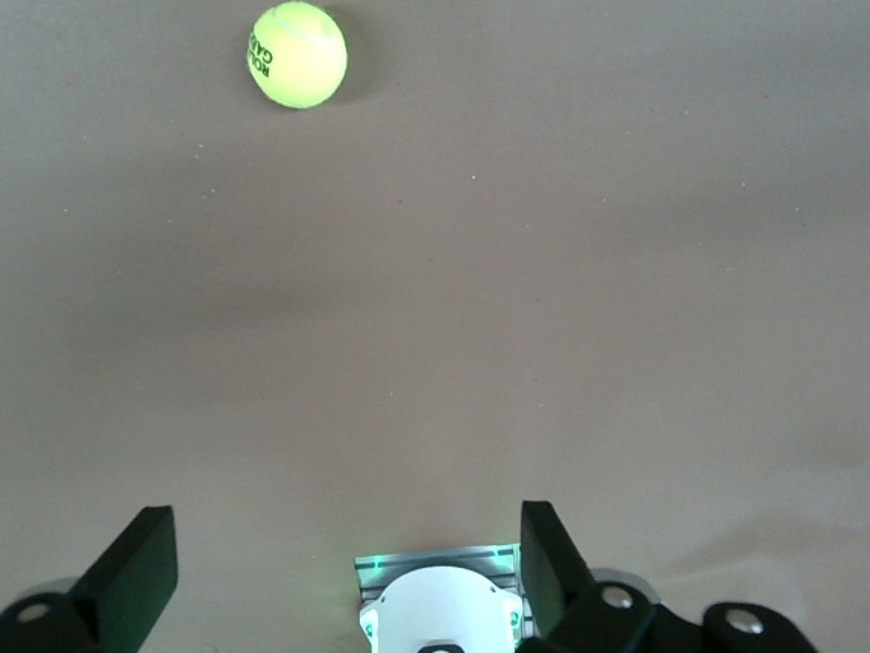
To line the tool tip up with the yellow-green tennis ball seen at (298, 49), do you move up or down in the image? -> To be aimed dead at the yellow-green tennis ball seen at (298, 49), I should move in my camera view up.
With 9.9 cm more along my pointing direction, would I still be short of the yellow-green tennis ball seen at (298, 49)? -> Yes
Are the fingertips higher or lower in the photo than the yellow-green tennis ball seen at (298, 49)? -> The fingertips are lower in the photo.
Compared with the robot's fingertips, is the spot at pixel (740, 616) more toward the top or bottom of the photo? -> The spot at pixel (740, 616) is closer to the bottom edge than the robot's fingertips.
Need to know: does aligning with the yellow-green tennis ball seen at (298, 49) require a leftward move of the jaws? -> Yes
